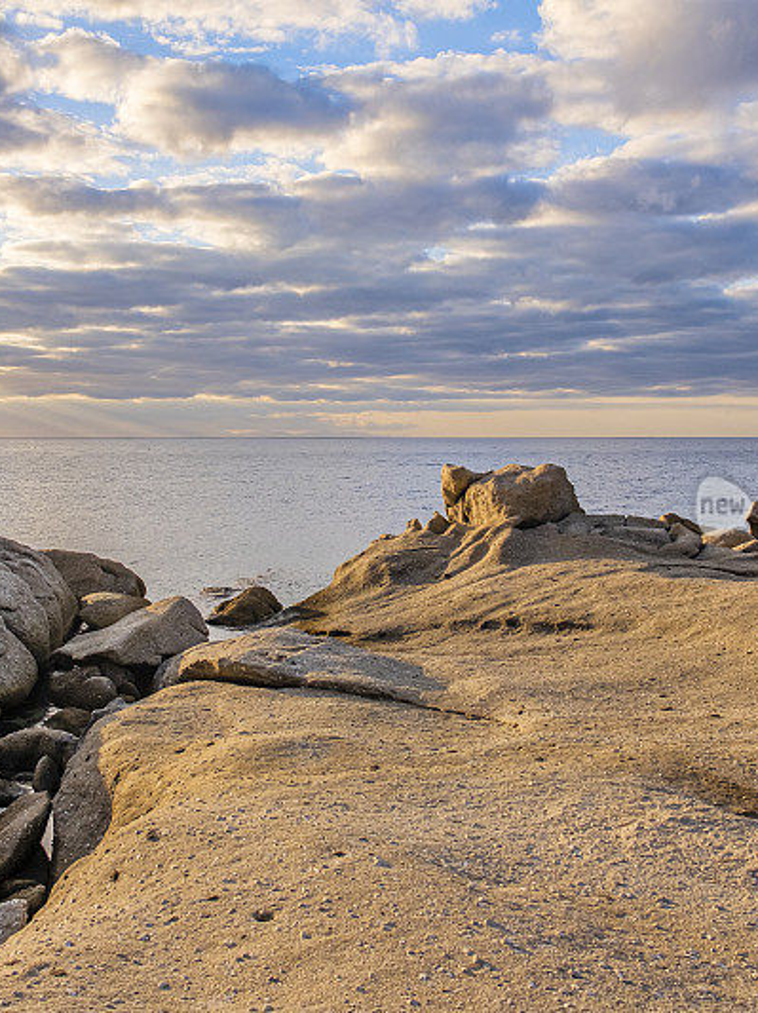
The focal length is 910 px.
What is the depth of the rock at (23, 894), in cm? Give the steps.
Endpoints: (1, 898), (47, 898)
Real span ~ 31.1 cm
Apparent span = 47 - 1 = 46 px
Distance from the camera = focal length * real span / apparent span = 910 * 31.1 / 46 = 615.2 cm
